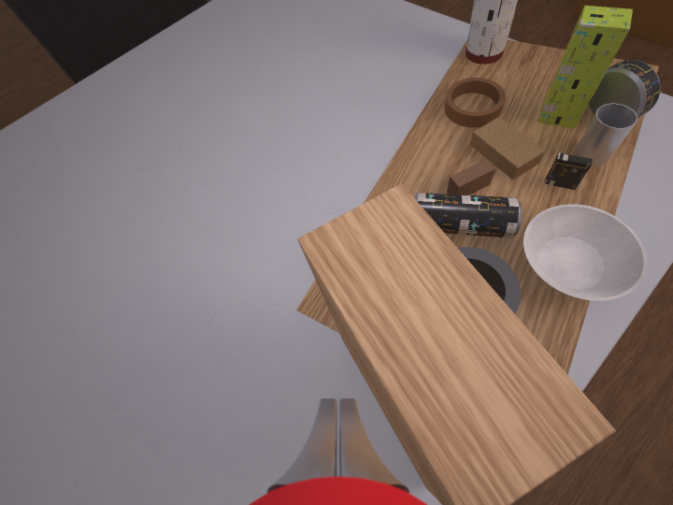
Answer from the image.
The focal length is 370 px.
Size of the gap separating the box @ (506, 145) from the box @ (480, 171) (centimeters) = 2.9
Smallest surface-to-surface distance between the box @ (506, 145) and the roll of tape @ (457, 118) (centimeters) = 1.5
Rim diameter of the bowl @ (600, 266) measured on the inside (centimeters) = 12.4
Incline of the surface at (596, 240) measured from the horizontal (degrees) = 50
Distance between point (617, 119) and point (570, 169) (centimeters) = 10.4
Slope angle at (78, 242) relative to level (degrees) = 0
